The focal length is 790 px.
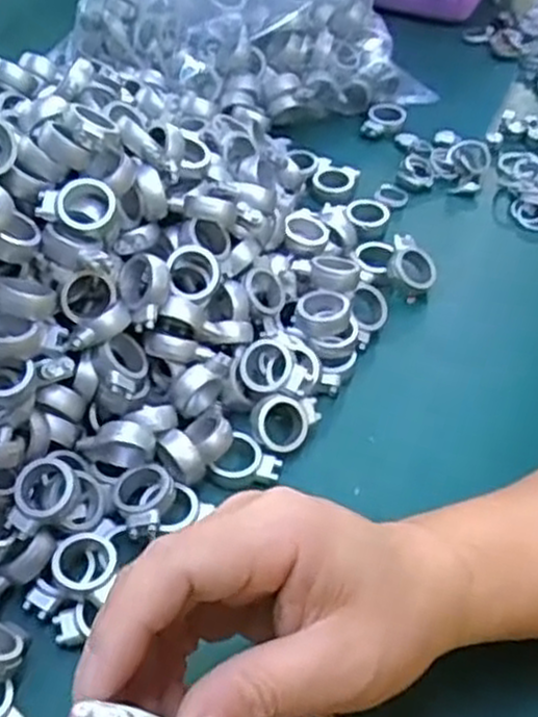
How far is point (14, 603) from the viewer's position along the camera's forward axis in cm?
30.6

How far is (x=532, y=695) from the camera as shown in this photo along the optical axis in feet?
0.989

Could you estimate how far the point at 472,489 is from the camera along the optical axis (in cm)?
36.5

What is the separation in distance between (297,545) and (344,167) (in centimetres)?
33.4

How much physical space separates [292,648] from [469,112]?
45.1 cm

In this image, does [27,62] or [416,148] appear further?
[416,148]

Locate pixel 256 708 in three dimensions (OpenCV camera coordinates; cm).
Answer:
(-0.4, 9.6, 21.5)

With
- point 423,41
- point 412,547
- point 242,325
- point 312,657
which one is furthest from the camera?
point 423,41

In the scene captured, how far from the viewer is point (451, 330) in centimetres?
43.5

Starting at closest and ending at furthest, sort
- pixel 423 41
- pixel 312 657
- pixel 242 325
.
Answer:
pixel 312 657 < pixel 242 325 < pixel 423 41

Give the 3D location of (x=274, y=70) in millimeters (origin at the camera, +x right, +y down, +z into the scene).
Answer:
(2, -193, 541)

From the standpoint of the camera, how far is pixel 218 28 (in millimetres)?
521

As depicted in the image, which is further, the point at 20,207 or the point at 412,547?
the point at 20,207

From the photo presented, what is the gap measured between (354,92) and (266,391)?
274mm

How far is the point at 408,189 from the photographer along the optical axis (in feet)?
1.661

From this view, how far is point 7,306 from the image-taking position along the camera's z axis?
319 millimetres

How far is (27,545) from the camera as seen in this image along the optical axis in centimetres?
30.6

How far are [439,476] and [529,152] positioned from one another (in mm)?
261

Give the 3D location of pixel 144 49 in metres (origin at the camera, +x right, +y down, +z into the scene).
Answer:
(-0.085, -0.207, 0.534)

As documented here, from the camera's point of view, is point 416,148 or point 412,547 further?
point 416,148

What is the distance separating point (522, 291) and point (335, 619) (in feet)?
0.915

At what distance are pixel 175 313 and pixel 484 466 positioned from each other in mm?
157

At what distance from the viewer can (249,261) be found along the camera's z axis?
39.8 centimetres
